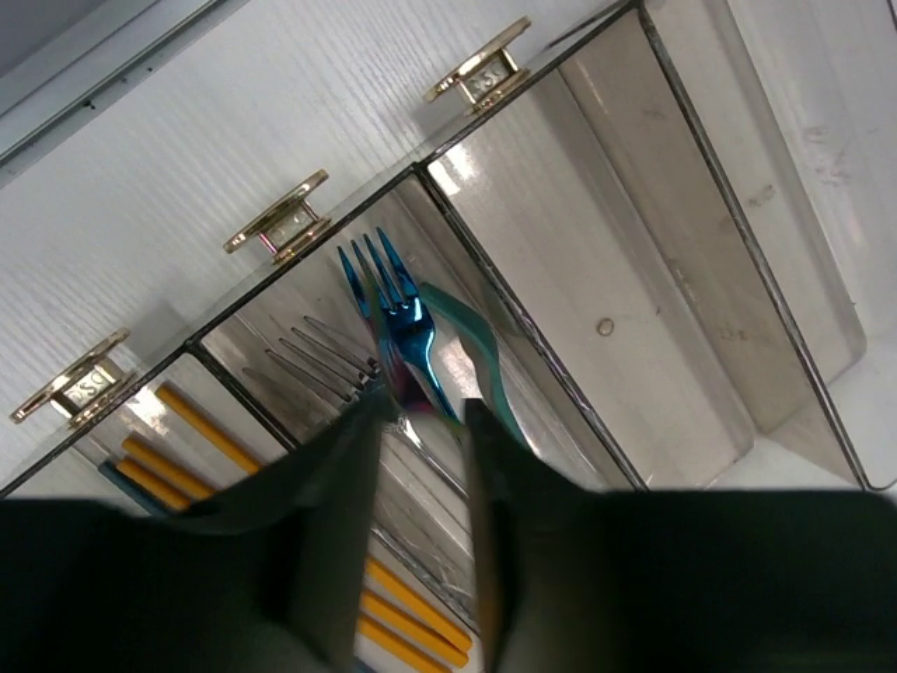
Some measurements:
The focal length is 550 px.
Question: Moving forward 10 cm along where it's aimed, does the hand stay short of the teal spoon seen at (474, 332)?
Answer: no

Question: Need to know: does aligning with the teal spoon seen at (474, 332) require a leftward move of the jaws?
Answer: no

